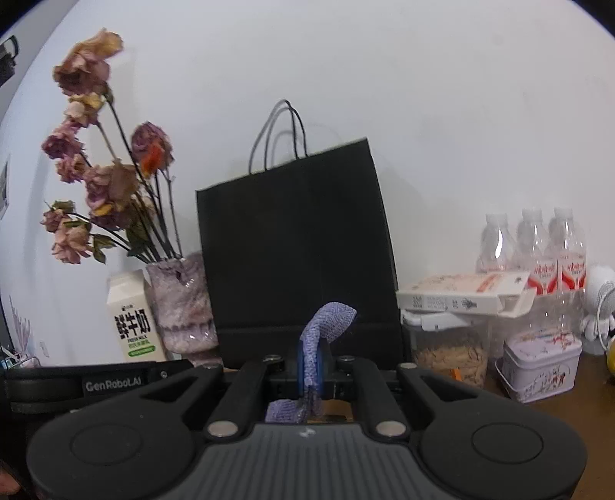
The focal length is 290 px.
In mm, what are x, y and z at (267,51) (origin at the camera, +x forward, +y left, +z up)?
(390, 74, 404)

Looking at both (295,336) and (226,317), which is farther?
(226,317)

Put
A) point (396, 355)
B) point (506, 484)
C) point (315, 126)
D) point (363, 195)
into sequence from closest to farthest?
point (506, 484)
point (363, 195)
point (396, 355)
point (315, 126)

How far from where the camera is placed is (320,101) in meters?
0.389

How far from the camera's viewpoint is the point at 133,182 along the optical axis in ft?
1.074

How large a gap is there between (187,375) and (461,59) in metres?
0.514

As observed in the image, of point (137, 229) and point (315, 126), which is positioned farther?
point (315, 126)

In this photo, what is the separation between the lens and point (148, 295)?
413mm

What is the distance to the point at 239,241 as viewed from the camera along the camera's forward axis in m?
0.359

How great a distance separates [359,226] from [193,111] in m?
0.420

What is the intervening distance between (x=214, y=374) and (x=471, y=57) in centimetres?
51.9

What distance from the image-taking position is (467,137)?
335 mm

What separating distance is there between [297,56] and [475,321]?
481 millimetres

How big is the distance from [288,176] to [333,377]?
0.902 ft

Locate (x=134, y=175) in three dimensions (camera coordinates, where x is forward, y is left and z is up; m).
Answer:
(0.323, 0.240, 0.140)

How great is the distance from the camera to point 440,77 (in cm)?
32.2

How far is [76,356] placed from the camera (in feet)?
2.634

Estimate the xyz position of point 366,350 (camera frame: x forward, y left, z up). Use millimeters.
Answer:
(321, -67, -86)

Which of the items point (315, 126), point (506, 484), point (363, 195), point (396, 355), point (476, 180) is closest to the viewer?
point (506, 484)

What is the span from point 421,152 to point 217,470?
42.7 cm

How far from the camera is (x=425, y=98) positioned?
34.0 cm

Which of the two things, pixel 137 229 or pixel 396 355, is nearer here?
pixel 396 355

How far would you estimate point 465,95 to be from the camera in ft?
1.044
